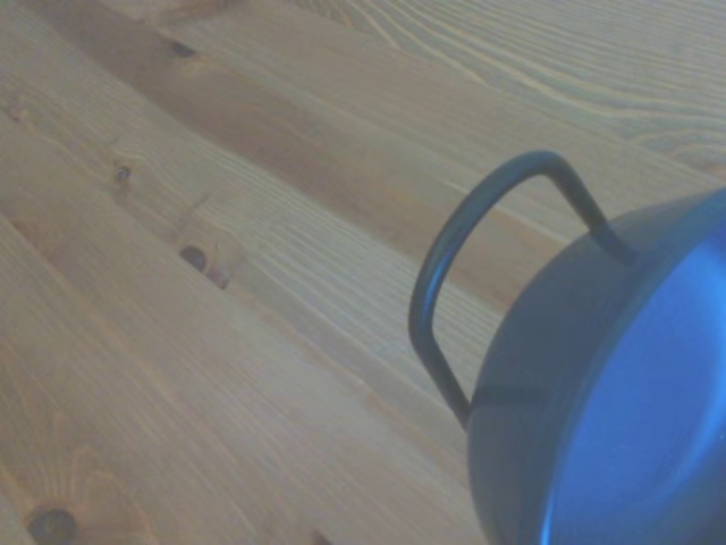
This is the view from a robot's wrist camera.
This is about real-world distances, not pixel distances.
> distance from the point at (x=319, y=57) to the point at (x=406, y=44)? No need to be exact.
Approx. 5 cm
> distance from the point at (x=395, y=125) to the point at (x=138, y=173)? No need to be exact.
Approx. 14 cm
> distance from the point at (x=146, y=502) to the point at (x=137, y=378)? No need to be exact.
Approx. 6 cm
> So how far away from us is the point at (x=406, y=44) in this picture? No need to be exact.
Approx. 32 cm
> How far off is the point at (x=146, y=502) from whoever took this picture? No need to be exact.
Approx. 29 cm
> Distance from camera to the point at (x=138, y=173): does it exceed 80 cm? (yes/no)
No
